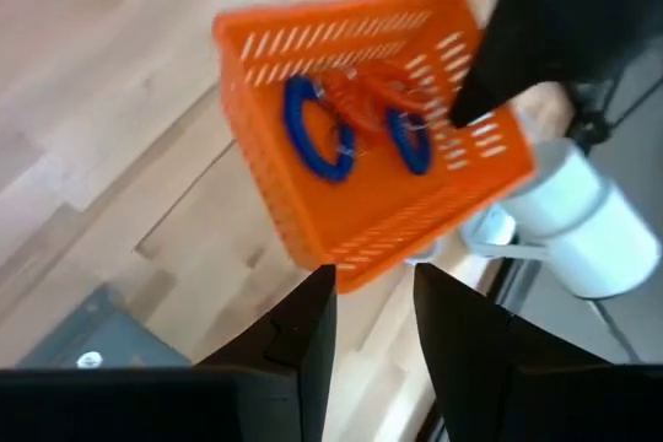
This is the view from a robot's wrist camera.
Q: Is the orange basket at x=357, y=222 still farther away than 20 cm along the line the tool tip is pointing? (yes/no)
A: no
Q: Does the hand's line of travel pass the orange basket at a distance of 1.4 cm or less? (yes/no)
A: no
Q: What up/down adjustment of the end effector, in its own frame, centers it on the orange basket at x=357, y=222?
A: down: 3.0 cm
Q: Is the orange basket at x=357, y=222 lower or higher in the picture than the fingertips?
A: higher
